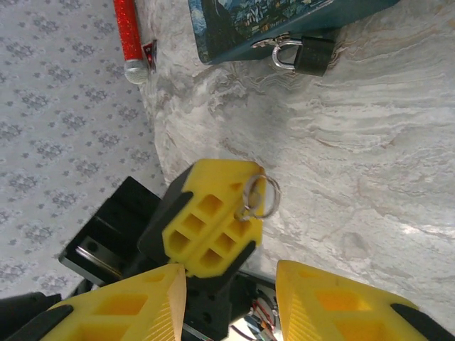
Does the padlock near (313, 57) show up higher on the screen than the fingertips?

Yes.

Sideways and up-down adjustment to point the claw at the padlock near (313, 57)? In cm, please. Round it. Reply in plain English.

To point right at the padlock near (313, 57), I need to shift 7 cm to the right and 6 cm up.

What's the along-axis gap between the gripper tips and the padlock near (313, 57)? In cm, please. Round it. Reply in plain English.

Counting only the direction the gripper points, the padlock near (313, 57) is ahead of the jaw tips by 19 cm.

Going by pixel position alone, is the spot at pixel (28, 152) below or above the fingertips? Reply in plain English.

In the image, the spot at pixel (28, 152) is above the fingertips.

